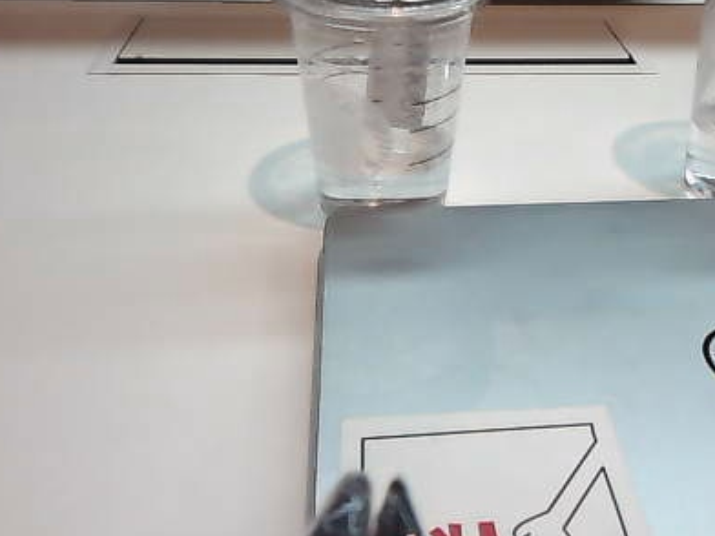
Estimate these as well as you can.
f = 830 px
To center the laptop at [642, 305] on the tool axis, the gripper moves 8 centimeters right and 13 centimeters down.
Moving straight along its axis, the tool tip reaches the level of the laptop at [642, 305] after 21 centimeters.
